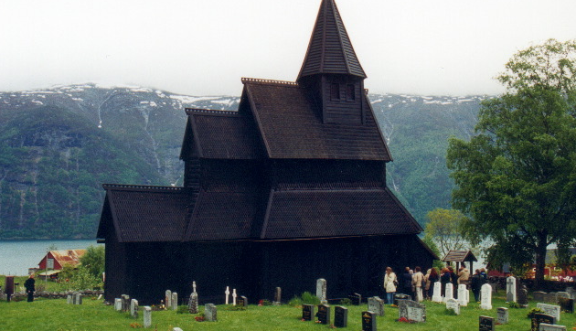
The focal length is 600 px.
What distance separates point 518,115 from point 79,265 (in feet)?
132

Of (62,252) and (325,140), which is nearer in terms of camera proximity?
(325,140)

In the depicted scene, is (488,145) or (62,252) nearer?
(488,145)

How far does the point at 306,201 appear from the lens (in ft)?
100

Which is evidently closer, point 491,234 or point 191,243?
point 191,243

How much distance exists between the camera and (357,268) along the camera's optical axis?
3052cm

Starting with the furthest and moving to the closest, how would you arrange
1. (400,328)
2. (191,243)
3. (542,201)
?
(542,201), (191,243), (400,328)

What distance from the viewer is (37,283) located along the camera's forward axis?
5285 cm

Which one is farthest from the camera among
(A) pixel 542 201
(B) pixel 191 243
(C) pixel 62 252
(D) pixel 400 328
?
(C) pixel 62 252

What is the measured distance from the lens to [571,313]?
23.9 m

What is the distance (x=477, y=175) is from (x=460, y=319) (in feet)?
56.4

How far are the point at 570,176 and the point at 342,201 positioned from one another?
13.1 metres

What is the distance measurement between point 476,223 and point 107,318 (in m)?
23.7

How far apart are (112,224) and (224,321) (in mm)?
12196

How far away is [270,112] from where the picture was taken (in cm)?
3239

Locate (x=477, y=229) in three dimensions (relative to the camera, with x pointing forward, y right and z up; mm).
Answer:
(37905, 12131, -4123)

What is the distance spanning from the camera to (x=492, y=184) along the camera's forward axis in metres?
35.3

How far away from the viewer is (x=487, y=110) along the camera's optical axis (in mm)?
39321

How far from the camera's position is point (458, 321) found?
21105 millimetres

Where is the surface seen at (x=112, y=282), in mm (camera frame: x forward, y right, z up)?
(31234, -9011, -6018)

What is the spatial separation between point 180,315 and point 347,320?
6.54m

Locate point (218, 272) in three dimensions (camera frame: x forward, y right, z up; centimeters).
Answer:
(2959, -337, -521)

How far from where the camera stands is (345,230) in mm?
30028
